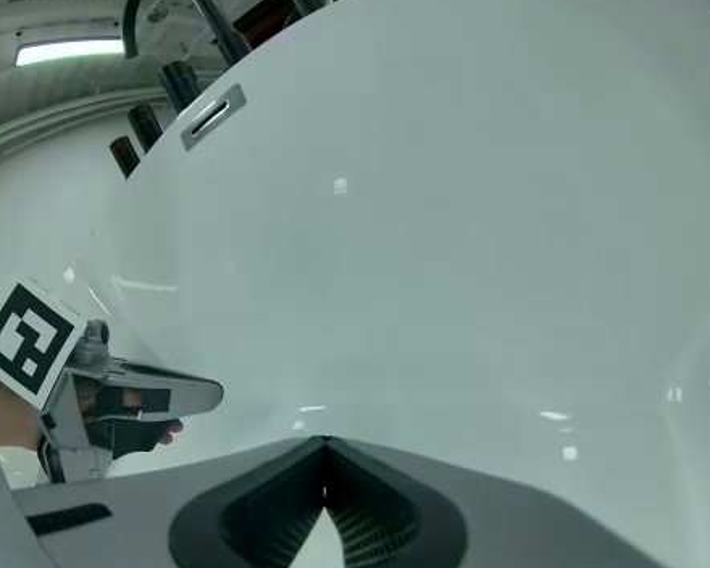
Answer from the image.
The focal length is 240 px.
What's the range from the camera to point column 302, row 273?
28.7 centimetres

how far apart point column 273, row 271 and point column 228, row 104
20.2 centimetres

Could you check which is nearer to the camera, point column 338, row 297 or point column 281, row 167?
point column 281, row 167

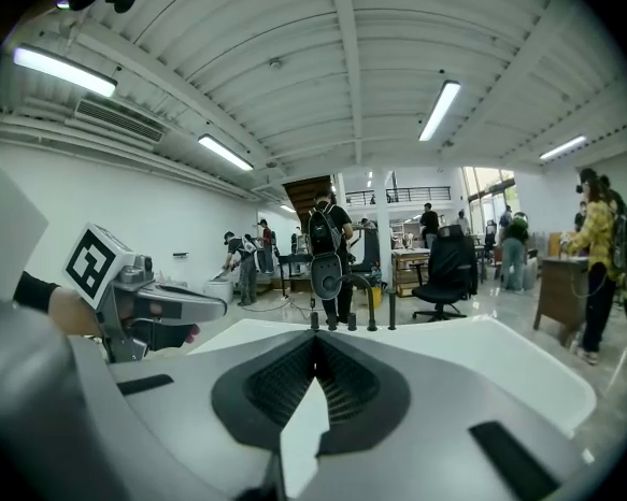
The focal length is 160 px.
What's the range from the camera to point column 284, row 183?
380.6 centimetres

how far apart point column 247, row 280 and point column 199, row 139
239.8 centimetres

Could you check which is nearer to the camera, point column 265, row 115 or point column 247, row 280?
point column 265, row 115

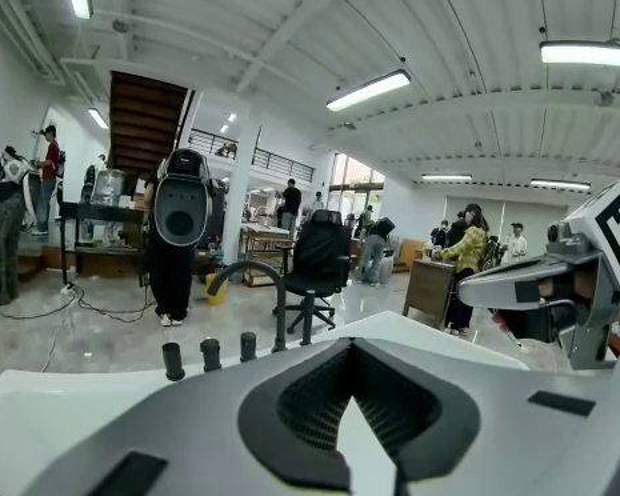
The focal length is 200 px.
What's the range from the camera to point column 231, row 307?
205.6 centimetres

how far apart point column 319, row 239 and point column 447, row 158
356.9 centimetres

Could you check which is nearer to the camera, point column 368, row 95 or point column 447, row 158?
point column 368, row 95

